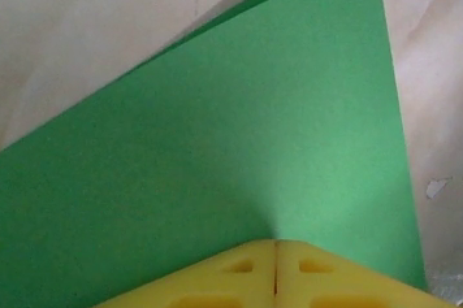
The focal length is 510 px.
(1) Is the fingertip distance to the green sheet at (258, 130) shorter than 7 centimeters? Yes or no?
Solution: yes
